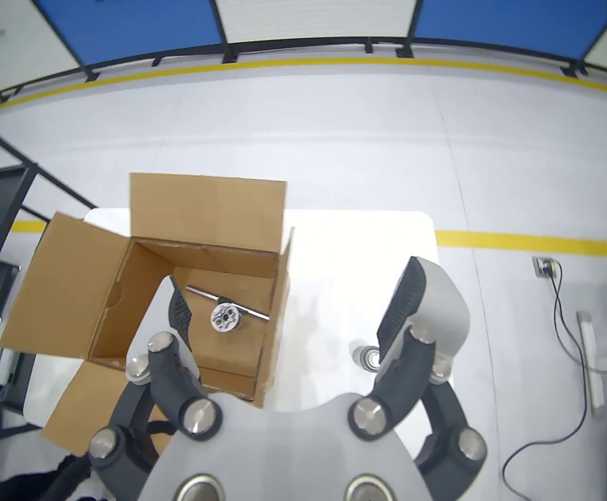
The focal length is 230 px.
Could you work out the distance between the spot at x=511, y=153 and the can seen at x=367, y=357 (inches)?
72.4in

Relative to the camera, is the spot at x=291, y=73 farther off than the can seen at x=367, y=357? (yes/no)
yes

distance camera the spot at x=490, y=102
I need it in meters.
1.599m

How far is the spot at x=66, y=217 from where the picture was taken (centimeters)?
37.0cm

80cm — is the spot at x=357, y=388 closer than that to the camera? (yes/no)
yes

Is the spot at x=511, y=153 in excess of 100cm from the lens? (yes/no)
yes

